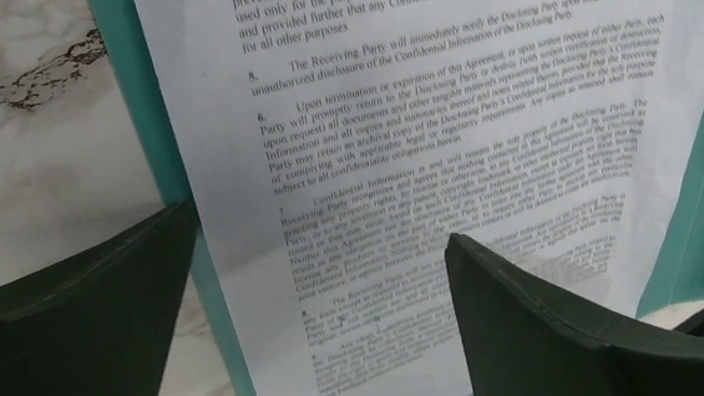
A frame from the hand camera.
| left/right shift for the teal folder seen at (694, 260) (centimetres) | right: 21.2 |
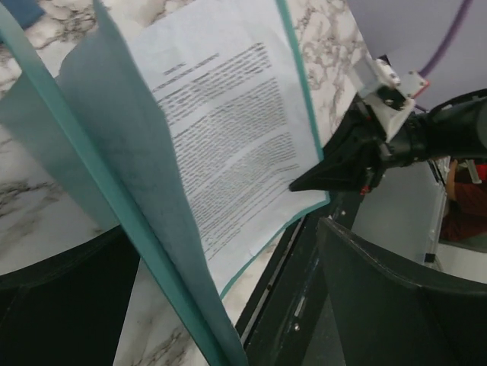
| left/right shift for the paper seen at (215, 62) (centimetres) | left: 2.0 |
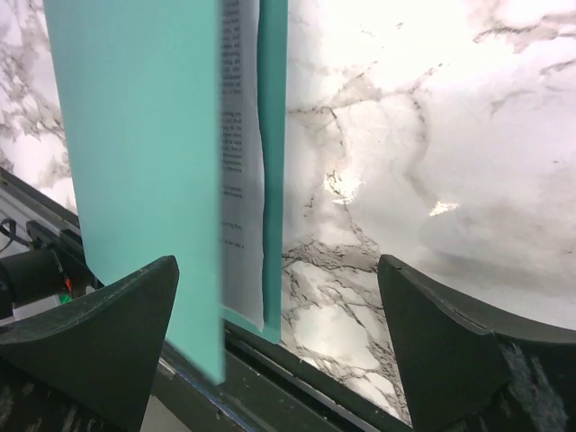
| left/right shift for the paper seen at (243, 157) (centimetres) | left: 2.3 |
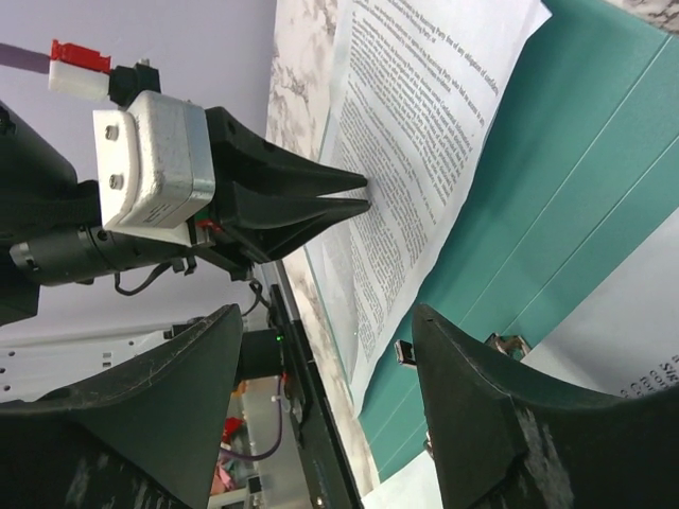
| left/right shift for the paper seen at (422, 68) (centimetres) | right: 5.1 |
